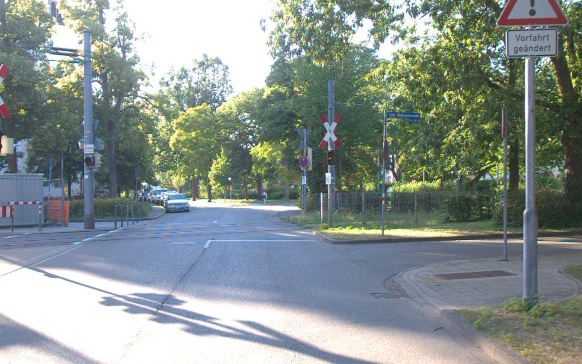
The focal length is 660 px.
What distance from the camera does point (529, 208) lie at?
21.0 metres

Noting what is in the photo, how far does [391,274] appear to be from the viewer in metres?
12.7

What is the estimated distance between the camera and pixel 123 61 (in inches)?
1826

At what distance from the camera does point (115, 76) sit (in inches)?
1726

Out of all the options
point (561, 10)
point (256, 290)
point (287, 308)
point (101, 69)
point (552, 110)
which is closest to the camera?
point (561, 10)

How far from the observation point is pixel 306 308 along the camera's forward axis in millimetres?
8833

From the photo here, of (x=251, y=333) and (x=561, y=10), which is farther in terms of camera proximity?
(x=561, y=10)

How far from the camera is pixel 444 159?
76.1 ft

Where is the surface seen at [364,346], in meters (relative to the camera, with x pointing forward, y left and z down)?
(6.71, -0.75, 1.59)

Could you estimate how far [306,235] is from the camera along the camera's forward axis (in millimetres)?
22729

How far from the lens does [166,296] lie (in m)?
10.1

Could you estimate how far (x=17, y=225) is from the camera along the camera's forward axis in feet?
90.7

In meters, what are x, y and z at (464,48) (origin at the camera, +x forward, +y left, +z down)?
(17.62, -4.59, -3.36)

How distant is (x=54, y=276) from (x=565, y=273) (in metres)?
9.18

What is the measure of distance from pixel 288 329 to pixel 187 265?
6894 millimetres

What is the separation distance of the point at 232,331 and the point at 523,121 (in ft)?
47.3

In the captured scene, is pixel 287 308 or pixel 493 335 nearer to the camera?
pixel 493 335

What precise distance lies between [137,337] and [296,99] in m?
38.4

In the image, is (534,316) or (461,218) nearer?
(534,316)

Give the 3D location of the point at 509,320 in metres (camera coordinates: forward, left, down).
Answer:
(7.48, -2.46, 1.49)

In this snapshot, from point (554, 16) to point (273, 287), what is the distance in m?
5.88

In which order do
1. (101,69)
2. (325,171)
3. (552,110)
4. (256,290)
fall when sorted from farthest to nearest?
(101,69)
(325,171)
(552,110)
(256,290)

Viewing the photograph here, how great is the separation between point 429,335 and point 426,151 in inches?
568
